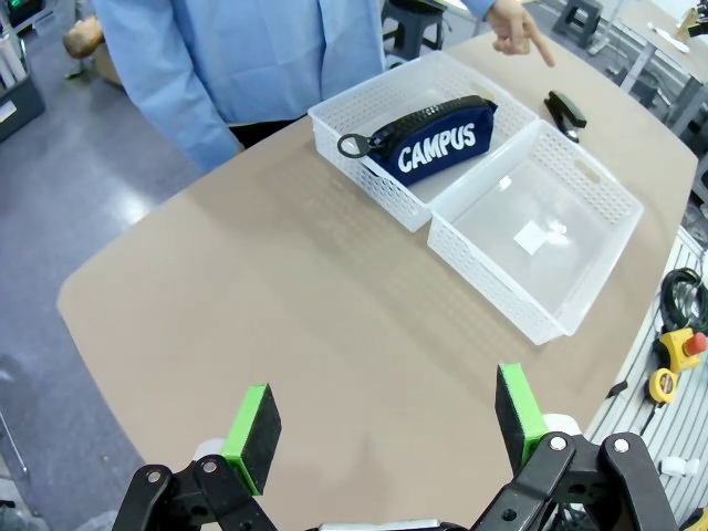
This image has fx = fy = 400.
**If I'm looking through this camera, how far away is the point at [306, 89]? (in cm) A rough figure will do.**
62 cm.

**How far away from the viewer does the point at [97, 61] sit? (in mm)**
I'd estimate 1870 mm.

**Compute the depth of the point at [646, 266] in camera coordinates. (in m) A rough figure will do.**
I'd say 0.54 m.

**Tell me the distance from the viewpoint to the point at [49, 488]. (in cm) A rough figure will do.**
98 cm, roughly.

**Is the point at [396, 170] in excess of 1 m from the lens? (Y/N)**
N

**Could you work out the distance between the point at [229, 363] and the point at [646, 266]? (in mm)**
Somewhere around 635 mm.

